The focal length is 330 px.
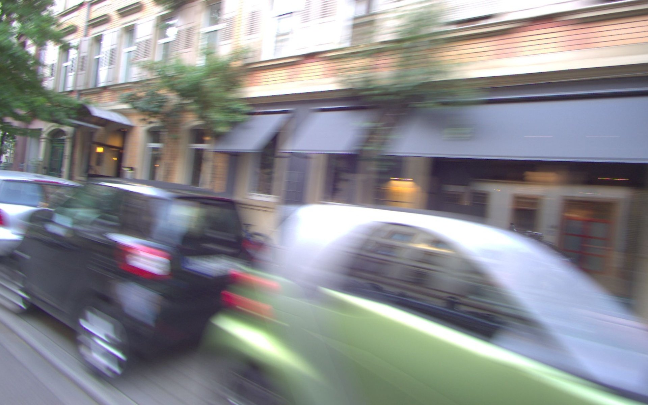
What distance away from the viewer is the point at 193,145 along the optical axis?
985cm

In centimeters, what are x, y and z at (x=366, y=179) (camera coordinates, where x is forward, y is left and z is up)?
(666, -82, 61)

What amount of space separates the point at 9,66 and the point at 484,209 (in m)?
12.1

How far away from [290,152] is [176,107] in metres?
5.35

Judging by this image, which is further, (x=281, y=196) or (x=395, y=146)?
(x=281, y=196)

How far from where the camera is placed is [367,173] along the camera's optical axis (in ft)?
21.8

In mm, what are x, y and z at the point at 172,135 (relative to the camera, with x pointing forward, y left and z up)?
(10048, 4617, 2215)

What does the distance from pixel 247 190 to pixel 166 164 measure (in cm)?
303

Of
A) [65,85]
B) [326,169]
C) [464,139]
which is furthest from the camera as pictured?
[65,85]

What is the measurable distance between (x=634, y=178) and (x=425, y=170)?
20.6 ft

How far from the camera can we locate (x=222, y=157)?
8885 mm

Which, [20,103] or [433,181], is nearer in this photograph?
[433,181]

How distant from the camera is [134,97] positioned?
31.4ft

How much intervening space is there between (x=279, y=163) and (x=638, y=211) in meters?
6.37

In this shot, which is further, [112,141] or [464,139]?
[112,141]

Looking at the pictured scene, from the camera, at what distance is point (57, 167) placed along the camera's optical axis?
590 inches

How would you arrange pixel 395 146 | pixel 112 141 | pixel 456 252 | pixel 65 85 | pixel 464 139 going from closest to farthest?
pixel 456 252
pixel 464 139
pixel 395 146
pixel 112 141
pixel 65 85

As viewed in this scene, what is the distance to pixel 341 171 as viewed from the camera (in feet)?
42.2

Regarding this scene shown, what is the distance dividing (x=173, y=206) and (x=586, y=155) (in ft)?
15.4

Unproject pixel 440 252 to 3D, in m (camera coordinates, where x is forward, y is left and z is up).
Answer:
(1.64, -0.57, -0.20)

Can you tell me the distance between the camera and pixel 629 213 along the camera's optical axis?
4720mm

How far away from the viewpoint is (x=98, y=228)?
2778mm

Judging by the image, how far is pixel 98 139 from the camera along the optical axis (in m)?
12.5
